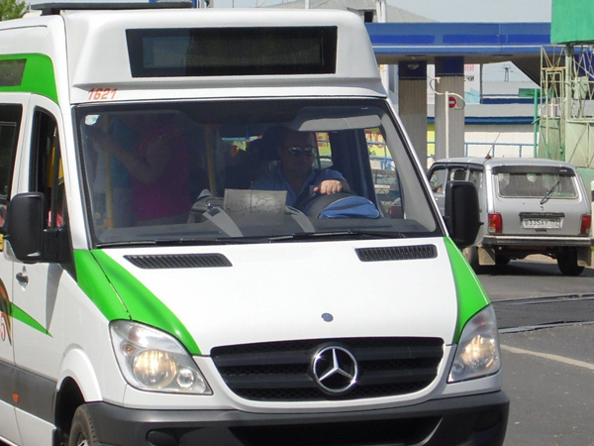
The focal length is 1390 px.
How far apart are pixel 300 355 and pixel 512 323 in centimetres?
908

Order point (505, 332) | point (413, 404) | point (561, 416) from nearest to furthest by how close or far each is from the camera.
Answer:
point (413, 404), point (561, 416), point (505, 332)

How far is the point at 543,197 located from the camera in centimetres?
2062

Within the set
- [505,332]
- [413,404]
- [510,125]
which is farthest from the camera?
[510,125]

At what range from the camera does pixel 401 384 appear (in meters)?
5.76

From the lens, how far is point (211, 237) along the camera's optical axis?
6.23 meters

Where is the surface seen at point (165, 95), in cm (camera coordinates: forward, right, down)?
(659, -62, -61)

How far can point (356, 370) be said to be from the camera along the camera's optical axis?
5660mm

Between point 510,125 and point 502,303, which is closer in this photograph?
point 502,303

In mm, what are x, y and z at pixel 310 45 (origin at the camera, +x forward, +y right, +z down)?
(6830, 66, -875)

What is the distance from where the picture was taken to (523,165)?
2094cm

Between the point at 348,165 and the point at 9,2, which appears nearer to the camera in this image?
the point at 348,165

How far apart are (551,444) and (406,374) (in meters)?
3.08

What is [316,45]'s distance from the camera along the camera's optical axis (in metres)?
6.85

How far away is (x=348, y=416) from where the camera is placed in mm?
5637

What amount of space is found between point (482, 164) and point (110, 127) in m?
15.2

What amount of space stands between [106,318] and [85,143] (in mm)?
1073

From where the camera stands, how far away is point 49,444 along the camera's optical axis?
635 cm

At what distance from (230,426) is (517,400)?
4830mm

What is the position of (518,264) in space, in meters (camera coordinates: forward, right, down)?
(23.63, 3.73, 0.69)

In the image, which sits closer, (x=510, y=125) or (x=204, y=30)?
(x=204, y=30)

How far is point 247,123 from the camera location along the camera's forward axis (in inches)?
262

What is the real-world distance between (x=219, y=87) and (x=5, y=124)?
1353 mm
